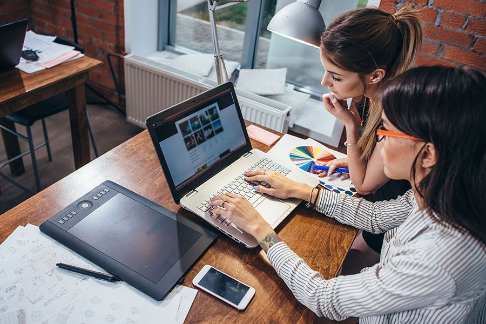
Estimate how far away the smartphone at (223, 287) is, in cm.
84.0
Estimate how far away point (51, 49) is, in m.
1.921
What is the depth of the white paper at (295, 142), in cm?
134.8
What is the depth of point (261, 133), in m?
1.465
